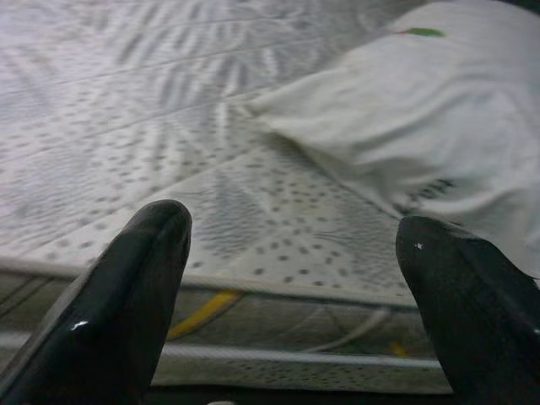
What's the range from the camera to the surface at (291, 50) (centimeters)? 63.1 centimeters
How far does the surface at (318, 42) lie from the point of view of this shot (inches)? 27.0 inches
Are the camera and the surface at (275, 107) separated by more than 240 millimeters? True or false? True
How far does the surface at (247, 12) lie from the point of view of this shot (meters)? 0.695 meters
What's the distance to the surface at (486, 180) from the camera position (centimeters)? 31.5 centimeters
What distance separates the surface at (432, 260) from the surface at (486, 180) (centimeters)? 28.2 centimeters
